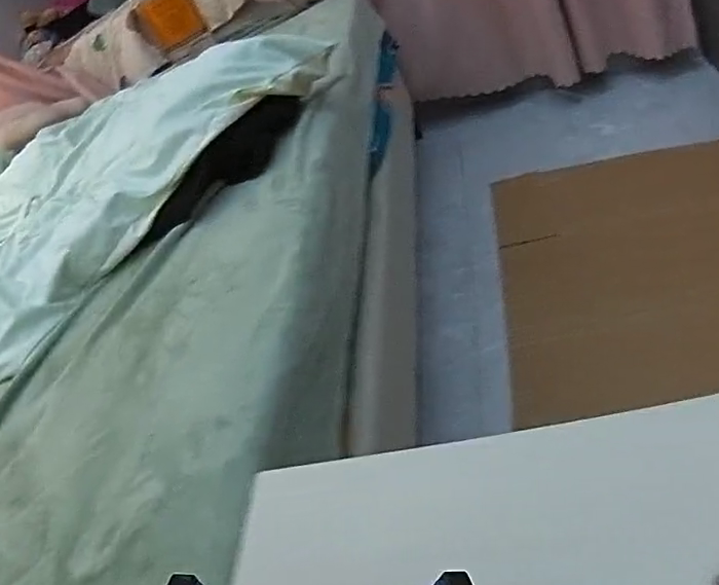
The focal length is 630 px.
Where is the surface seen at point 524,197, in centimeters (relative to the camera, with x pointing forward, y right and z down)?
(128.4, 34.0, -20.5)

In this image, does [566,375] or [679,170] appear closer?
[566,375]

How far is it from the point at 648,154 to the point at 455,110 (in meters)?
0.616

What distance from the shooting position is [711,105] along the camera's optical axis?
1302 mm

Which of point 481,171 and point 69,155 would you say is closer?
point 69,155

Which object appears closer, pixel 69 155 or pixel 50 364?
pixel 50 364

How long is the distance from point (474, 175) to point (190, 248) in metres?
0.886

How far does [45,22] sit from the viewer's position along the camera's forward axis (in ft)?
6.569

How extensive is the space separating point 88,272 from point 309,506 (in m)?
0.480

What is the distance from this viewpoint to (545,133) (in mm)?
1454

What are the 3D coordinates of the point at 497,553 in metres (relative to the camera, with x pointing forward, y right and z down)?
(0.285, 0.069, 0.124)

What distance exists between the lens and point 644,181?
1179 mm

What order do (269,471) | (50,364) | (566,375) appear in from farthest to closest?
(566,375)
(50,364)
(269,471)

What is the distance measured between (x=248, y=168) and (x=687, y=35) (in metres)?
1.280

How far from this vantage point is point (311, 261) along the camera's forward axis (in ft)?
1.992

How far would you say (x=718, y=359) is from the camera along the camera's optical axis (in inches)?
32.07

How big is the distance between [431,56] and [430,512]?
4.618 feet

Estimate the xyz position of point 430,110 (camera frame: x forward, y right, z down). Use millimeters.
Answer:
(1707, 199, -510)

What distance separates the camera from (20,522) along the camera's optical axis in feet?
1.468

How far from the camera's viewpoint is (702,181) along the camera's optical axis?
1.115 metres

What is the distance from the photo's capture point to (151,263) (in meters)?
0.684

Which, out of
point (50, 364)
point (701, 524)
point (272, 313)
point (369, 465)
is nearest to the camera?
point (701, 524)

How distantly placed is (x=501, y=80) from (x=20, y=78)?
1.352 meters
